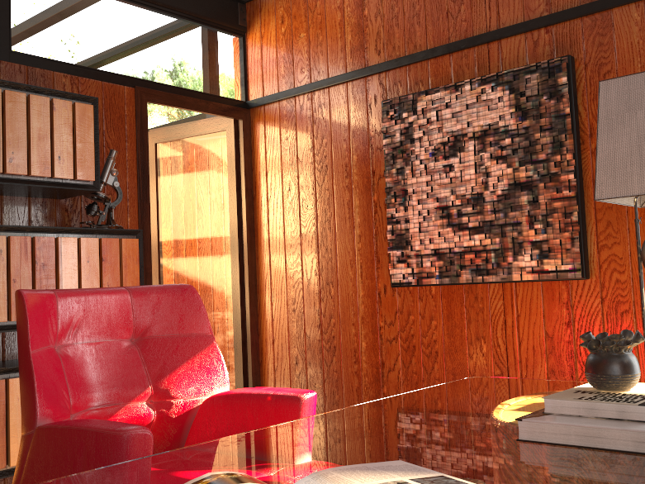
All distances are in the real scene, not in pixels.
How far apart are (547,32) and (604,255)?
0.93 metres

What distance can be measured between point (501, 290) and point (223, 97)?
186cm

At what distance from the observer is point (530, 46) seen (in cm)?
298

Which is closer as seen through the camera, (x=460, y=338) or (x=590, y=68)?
(x=590, y=68)

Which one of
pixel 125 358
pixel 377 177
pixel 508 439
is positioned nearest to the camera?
pixel 508 439

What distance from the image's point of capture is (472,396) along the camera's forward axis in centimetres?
183

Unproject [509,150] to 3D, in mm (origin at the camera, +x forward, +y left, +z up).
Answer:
(2953, -760, 370)

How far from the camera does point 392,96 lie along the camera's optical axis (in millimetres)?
3433

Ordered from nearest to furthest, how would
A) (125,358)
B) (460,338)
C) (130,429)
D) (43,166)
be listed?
(130,429) < (125,358) < (43,166) < (460,338)

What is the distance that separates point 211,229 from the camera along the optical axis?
415cm

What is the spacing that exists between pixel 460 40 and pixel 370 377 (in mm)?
1598

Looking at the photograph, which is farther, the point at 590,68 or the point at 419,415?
the point at 590,68

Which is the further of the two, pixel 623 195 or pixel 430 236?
pixel 430 236

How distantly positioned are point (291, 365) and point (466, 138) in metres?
1.53

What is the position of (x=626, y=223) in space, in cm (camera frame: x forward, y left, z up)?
(271, -113, 7)

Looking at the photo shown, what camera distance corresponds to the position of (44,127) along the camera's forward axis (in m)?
2.82

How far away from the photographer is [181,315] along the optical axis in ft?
7.19

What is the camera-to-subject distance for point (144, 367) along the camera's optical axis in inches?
84.3

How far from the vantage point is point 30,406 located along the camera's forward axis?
173 cm

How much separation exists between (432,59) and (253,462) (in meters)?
2.44

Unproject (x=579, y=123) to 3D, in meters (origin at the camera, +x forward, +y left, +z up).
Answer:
(2.84, -1.00, 0.46)

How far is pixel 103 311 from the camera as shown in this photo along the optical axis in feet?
6.95

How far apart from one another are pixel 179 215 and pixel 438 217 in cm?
173
